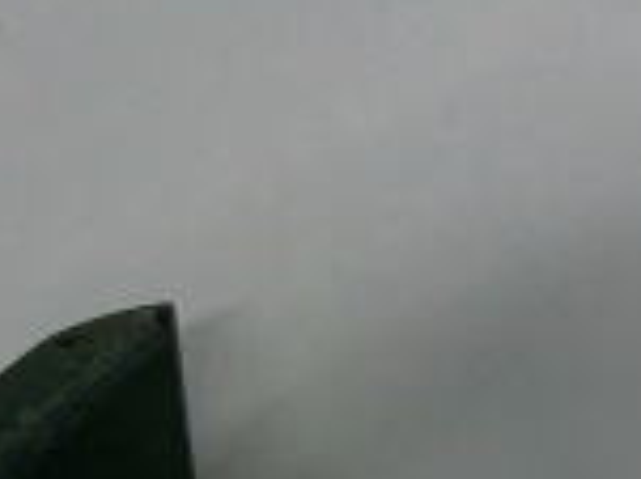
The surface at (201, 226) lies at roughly 12.2 cm from the camera.
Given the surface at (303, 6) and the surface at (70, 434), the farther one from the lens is the surface at (303, 6).
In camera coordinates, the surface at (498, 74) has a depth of 12.4 cm.
